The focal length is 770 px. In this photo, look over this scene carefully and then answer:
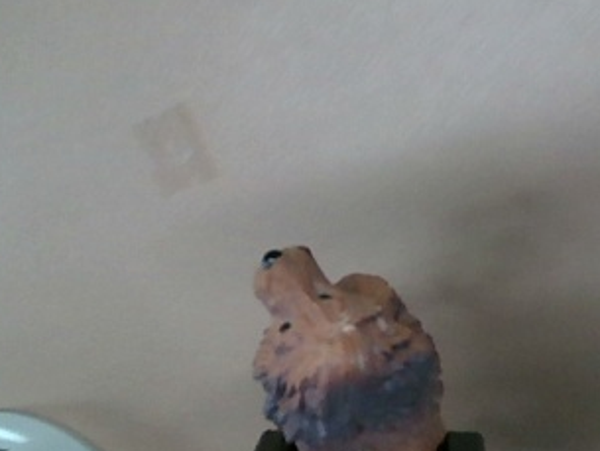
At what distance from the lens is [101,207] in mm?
296

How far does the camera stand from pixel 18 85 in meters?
0.29

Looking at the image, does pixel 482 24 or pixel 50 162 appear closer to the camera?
pixel 482 24

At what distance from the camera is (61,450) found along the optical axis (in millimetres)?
307

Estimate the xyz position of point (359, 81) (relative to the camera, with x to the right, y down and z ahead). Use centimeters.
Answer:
(2.1, -5.0, 26.4)

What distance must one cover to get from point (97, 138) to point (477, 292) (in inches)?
5.86

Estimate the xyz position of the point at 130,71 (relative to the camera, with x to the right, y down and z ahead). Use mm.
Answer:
(-60, -55, 283)

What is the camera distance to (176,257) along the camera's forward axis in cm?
29.3

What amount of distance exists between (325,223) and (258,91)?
0.05m

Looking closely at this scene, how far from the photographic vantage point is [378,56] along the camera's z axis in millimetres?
260

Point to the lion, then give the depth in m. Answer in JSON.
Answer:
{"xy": [349, 386], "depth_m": 0.140}

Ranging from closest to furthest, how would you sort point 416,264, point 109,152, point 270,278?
point 270,278 < point 416,264 < point 109,152

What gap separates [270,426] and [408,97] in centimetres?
13.3

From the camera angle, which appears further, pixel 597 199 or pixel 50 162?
pixel 50 162

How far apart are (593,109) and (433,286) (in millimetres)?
83

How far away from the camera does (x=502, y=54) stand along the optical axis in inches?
9.82

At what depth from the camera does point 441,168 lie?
0.26 meters

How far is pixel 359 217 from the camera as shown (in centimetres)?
27.3
